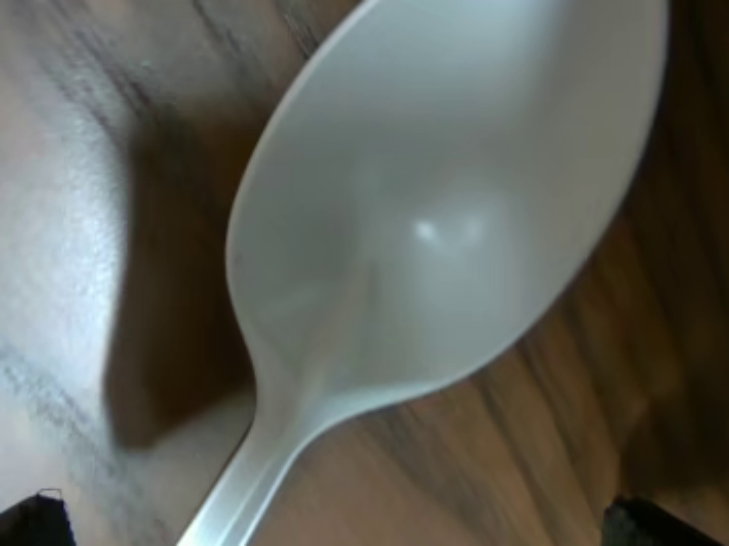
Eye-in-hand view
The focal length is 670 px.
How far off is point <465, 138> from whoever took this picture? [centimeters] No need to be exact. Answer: 7 centimeters or so.
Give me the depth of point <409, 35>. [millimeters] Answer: About 67 millimeters.
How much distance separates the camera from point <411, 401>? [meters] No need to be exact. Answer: Looks like 0.10 meters.
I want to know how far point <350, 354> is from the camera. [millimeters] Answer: Somewhere near 85 millimeters.
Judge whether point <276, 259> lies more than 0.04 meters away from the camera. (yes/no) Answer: yes
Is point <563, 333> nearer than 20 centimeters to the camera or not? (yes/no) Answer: yes
